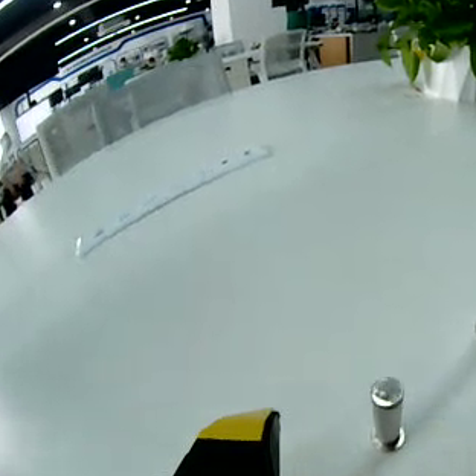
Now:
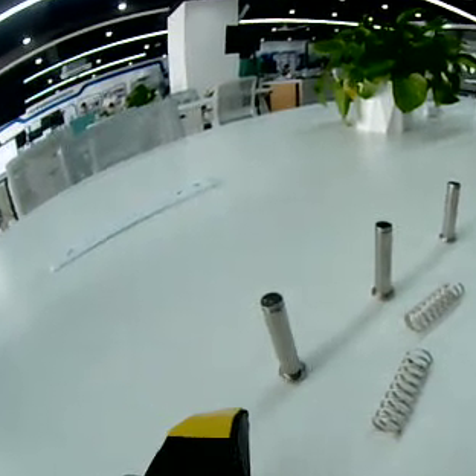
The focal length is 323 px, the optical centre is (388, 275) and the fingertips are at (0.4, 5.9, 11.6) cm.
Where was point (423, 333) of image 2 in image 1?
out of view
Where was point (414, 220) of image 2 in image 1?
out of view
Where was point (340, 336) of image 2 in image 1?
[440, 385]
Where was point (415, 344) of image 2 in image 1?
out of view
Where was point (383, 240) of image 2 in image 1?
out of view
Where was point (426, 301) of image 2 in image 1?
out of view
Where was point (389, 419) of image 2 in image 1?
out of view
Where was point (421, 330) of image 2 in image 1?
out of view
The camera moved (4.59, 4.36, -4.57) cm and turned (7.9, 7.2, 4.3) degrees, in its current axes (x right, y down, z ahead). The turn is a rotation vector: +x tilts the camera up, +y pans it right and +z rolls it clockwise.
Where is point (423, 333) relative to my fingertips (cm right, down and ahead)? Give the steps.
Same point in image 1: out of view, so can't triangulate
Estimated depth ~ 21.2 cm
Right of the camera = (x - centre x) * depth / focal length = (423 - 388) * 21.2 / 323 = 2.3 cm
Down from the camera = (y - centre y) * depth / focal length = (333 - 275) * 21.2 / 323 = 3.8 cm
Offset = (right, down, depth) - fingertips = (2.3, 3.8, 21.2) - (0.4, 5.9, 11.6) = (1.9, -2.1, 9.6) cm
Between the fingers? no
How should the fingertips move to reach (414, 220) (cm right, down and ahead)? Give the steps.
Same point in image 1: out of view, so can't triangulate
Estimated depth ~ 33.9 cm
Right of the camera = (x - centre x) * depth / focal length = (414 - 388) * 33.9 / 323 = 2.7 cm
Down from the camera = (y - centre y) * depth / focal length = (220 - 275) * 33.9 / 323 = -5.8 cm
Offset = (right, down, depth) - fingertips = (2.7, -5.8, 33.9) - (0.4, 5.9, 11.6) = (2.3, -11.7, 22.3) cm
Between the fingers? no
